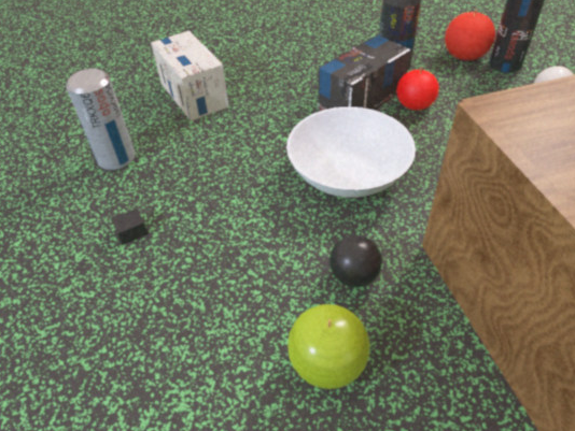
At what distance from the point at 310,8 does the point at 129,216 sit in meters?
0.63

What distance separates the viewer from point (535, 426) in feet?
1.48

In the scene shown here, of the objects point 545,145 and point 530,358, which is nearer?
point 545,145

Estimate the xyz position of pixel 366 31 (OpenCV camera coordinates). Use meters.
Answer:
(0.149, -0.346, 0.938)

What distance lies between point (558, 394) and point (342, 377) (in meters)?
0.17

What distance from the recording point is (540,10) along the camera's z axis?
74.7cm

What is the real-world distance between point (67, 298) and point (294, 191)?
0.984 ft

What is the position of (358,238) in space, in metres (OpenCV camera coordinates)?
(0.075, 0.024, 0.534)

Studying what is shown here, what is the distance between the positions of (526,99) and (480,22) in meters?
0.43

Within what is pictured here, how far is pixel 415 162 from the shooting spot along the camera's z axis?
0.69 meters

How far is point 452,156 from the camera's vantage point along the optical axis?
0.47 metres

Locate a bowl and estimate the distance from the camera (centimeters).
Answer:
[350, 151], 70.3 centimeters

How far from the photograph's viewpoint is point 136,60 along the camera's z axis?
89.9 centimetres

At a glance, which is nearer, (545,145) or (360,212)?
(545,145)

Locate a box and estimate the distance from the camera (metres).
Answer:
[191,74], 0.720 metres

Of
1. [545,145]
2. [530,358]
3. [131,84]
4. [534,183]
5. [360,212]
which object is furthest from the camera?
[131,84]

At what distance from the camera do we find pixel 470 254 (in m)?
0.49

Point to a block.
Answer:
[129,226]

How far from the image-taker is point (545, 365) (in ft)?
1.36

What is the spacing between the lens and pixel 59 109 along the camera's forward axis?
80.7 cm
